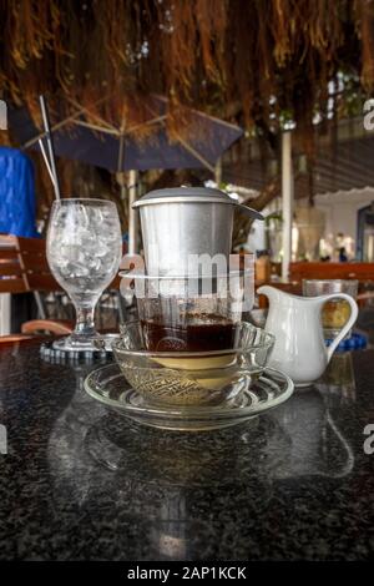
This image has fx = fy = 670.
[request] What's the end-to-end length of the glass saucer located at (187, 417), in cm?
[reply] 12.6 centimeters
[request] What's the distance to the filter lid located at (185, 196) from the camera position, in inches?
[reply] 20.8 inches
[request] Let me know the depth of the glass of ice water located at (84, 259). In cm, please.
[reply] 63.1 centimeters
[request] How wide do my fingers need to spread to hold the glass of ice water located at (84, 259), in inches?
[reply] 2.7 inches
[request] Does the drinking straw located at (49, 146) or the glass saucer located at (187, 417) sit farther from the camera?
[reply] the drinking straw
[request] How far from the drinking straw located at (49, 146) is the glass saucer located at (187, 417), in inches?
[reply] 15.2 inches
